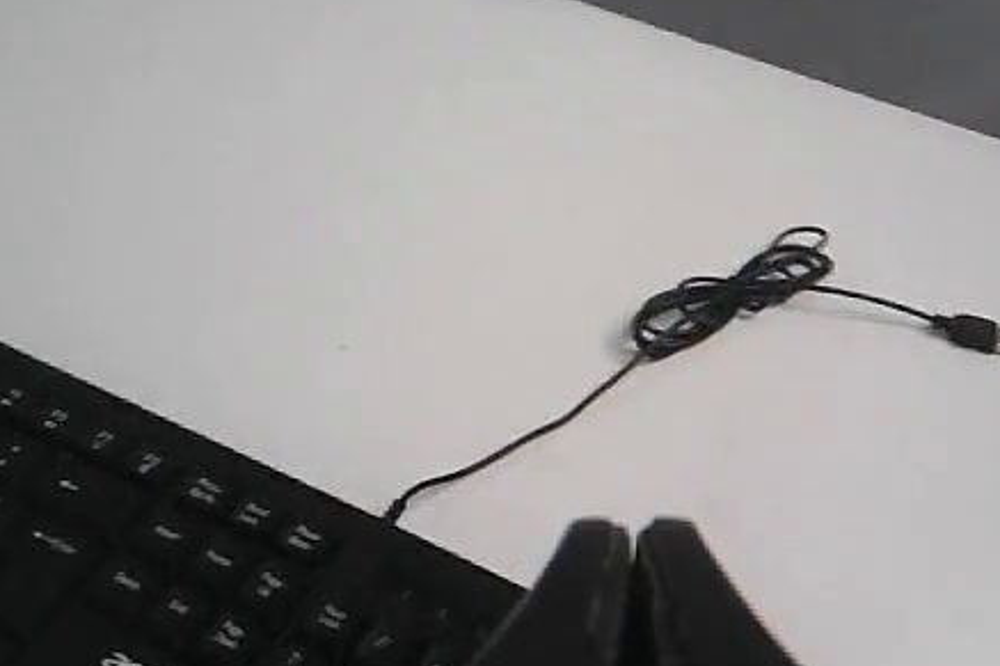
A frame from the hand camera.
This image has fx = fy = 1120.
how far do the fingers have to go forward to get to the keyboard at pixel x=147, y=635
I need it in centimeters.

I'd say 19.0 cm.

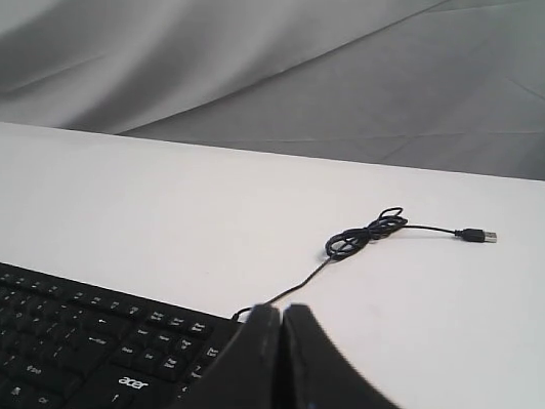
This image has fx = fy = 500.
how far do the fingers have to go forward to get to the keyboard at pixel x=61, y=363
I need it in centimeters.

I'd say 20.9 cm.

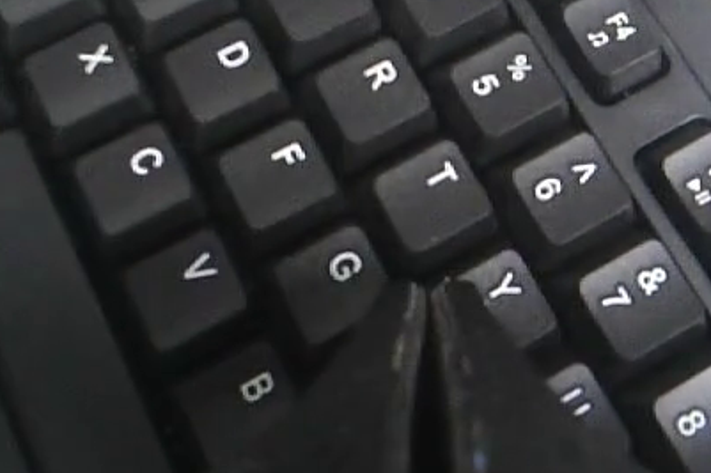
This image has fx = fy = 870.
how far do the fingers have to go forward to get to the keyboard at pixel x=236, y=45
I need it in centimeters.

I'd say 3.3 cm.

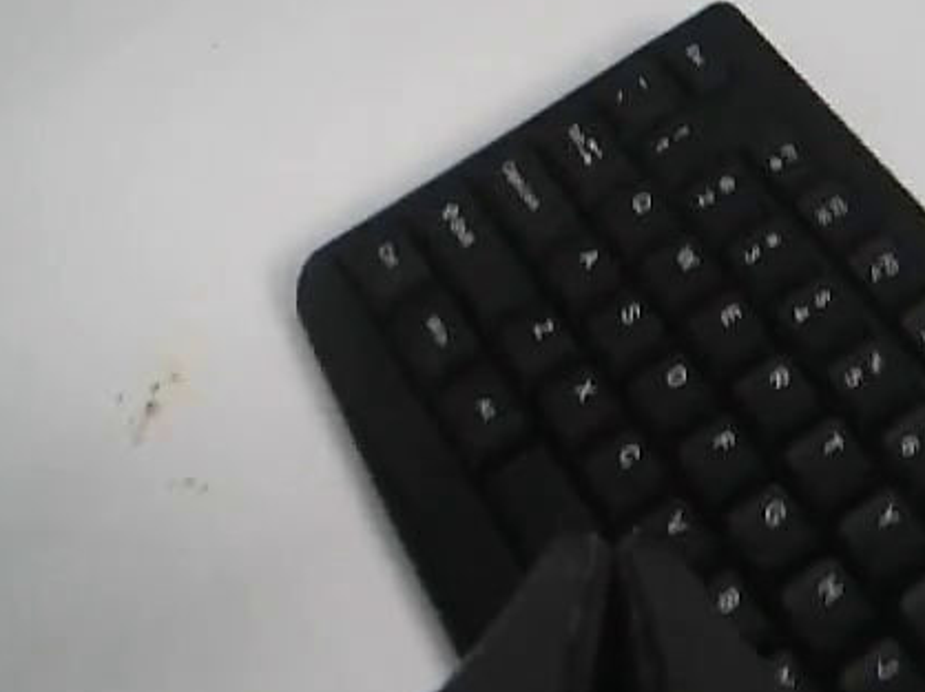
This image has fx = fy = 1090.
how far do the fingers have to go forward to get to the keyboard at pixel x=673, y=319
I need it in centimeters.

I'd say 14.1 cm.

